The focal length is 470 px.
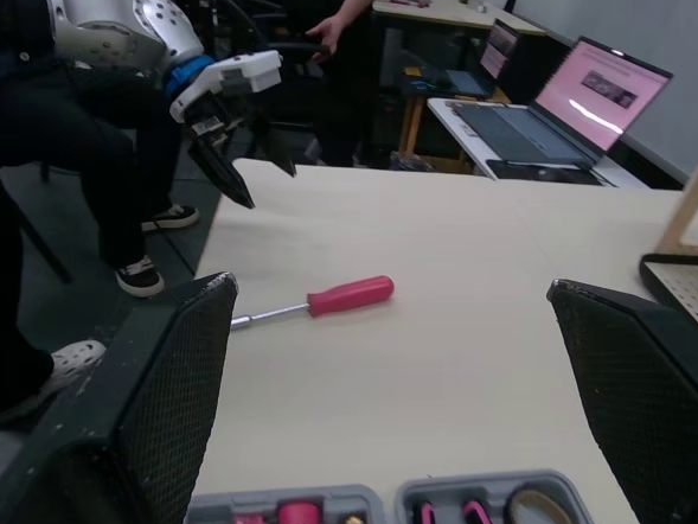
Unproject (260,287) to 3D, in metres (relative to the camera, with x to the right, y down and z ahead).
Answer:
(-0.085, 0.024, 0.446)

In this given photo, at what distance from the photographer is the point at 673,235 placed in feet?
1.821

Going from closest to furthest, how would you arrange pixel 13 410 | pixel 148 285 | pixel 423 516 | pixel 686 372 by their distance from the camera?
1. pixel 686 372
2. pixel 423 516
3. pixel 13 410
4. pixel 148 285

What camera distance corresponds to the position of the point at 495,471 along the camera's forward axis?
0.317 metres

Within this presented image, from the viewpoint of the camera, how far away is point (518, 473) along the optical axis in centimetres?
29.0

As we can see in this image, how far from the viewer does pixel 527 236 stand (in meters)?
0.599

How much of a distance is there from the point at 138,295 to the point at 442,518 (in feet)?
4.296

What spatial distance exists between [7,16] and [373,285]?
34.1 centimetres

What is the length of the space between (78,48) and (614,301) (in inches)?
16.42

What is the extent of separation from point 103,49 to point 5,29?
0.203ft

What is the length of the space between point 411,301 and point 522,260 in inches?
6.89

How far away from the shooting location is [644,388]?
0.231ft

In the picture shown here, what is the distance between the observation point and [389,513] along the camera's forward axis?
284 millimetres

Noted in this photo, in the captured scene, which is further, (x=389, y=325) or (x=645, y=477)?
(x=389, y=325)

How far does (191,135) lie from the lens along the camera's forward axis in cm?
40.4

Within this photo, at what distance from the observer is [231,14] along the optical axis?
453 mm

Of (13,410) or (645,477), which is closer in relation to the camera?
(645,477)

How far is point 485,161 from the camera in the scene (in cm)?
131.4

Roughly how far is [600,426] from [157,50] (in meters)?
0.421

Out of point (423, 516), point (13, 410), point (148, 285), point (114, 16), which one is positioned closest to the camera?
point (423, 516)

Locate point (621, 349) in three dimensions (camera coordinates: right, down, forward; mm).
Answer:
(46, 15, 77)

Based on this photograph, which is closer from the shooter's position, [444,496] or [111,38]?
[444,496]

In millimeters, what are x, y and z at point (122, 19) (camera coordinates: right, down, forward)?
(-179, -191, 365)
